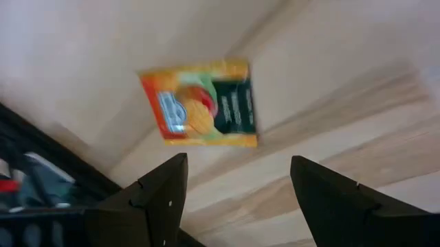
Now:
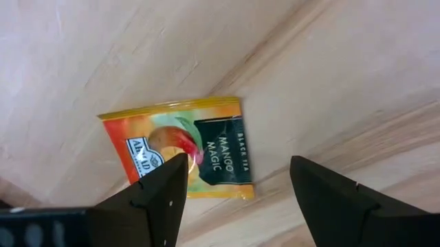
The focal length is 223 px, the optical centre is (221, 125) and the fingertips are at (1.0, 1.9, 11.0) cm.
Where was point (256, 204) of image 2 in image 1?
[258, 152]
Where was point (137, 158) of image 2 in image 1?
[166, 110]
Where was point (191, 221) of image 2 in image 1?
[206, 165]
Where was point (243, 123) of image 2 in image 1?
[250, 82]
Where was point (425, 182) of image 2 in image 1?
[399, 137]
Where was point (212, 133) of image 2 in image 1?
[225, 89]
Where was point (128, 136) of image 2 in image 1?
[159, 90]
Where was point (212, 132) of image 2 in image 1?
[225, 88]
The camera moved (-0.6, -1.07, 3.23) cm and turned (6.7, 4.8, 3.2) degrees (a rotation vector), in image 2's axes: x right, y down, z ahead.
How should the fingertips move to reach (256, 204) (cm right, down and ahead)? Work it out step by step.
Same point in image 1: (258, 152)
Lens distortion: small
Without the rotation = (258, 152) rotated by (-6.7, -4.8, -3.2) degrees = (242, 177)
Shift in y = 177 - 204 = -27 px
Pixels from centre = 177 - 125 = 52 px
Depth = (focal length * move down - pixels from centre * move ahead) / shift = (223 * (-1.07) - 52 * 3.23) / (-27) = (-238.61 - 167.96) / (-27) = -406.57 / (-27) = 15.1 cm
Right of the camera = (x - centre x) * depth / focal length = (256 - 221) * 15.1 / 223 = 2.4 cm
Down from the camera = (y - centre y) * depth / focal length = (204 - 125) * 15.1 / 223 = 5.3 cm
Offset = (right, down, depth) - fingertips = (2.4, 5.3, 15.1) - (1.0, 1.9, 11.0) = (1.4, 3.4, 4.1) cm
If I closed now, would that point be between the fingertips? no
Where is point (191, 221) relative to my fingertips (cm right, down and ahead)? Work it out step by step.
Same point in image 1: (206, 165)
Lens distortion: small, but there's too little parallax to triangulate reliably
Estimated depth ~ 17.2 cm
Right of the camera = (x - centre x) * depth / focal length = (191 - 221) * 17.2 / 223 = -2.3 cm
Down from the camera = (y - centre y) * depth / focal length = (221 - 125) * 17.2 / 223 = 7.4 cm
Offset = (right, down, depth) - fingertips = (-2.3, 7.4, 17.2) - (1.0, 1.9, 11.0) = (-3.3, 5.5, 6.2) cm
If I closed now, would that point be between the fingertips? no
